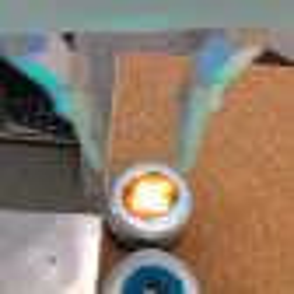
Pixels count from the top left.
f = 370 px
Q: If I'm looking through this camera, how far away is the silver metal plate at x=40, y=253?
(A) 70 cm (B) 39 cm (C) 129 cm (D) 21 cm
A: A
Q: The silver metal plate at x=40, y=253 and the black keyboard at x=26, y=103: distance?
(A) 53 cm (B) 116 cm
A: B
